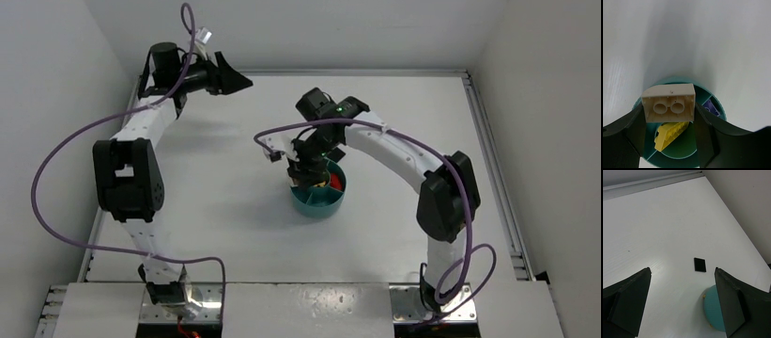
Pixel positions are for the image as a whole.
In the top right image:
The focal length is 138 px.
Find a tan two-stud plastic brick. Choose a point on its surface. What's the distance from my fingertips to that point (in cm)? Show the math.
Where the fingertips would meet: pixel (669, 105), depth ≈ 14.9 cm
Tan two-stud plastic brick: pixel (669, 103), depth ≈ 12.1 cm
Ahead = object depth - fingertip depth = 12.1 - 14.9 = -2.8 cm
Right of the fingertips ≈ 0.0 cm
Down from the fingertips ≈ -0.6 cm
Distance = √(ahead² + right² + down²) = √((-2.8)² + 0.0² + (-0.6)²) = 2.9 cm
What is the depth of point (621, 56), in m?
0.277
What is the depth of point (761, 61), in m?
0.277
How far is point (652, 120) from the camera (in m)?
0.129
